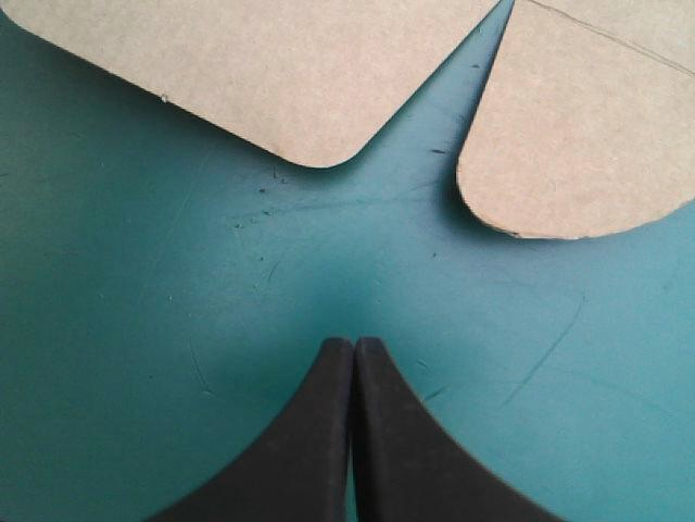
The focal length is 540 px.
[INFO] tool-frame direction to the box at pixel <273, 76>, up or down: up
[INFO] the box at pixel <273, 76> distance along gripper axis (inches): 3.3
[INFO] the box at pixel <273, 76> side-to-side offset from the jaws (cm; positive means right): -2.6
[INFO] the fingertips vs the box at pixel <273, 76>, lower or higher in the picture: lower
